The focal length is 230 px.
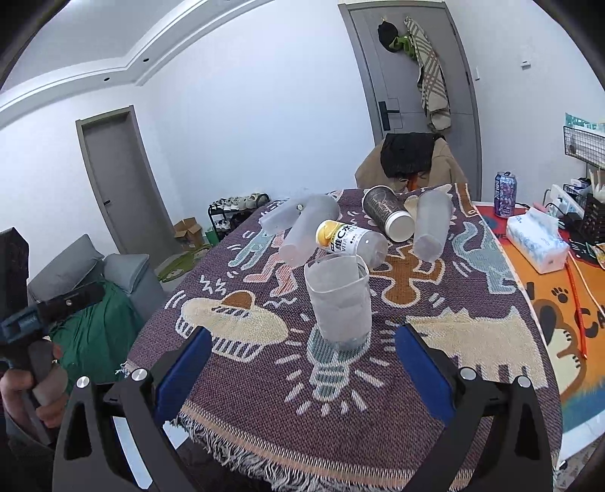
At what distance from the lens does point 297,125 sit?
66.69 inches

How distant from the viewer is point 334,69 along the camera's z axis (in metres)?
1.336

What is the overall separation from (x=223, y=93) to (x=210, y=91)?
0.160 m

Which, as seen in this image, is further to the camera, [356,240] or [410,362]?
[356,240]

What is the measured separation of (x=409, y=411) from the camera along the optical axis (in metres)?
0.176

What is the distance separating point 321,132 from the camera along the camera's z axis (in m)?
1.678

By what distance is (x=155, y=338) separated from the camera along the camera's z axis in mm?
344

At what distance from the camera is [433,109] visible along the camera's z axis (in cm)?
116.8

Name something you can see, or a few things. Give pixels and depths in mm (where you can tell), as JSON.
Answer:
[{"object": "patterned tablecloth", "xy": [392, 404], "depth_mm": 190}, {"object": "white lid", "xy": [400, 227], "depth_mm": 420}, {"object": "drink can", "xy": [505, 194]}, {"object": "yellow label", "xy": [350, 242], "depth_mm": 380}]

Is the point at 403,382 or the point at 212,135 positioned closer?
the point at 403,382

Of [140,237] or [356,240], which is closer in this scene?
[356,240]

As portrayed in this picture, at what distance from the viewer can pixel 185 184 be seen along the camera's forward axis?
235.4 centimetres

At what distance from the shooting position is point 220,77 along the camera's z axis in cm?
156.5

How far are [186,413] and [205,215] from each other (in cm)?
259.8

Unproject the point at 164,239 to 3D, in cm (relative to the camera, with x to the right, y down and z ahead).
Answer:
(-174.5, -24.6, 256.1)

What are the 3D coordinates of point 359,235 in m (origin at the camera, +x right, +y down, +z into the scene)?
(0.094, -0.040, 0.374)

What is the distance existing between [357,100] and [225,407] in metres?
1.922

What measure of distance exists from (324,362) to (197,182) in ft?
8.360
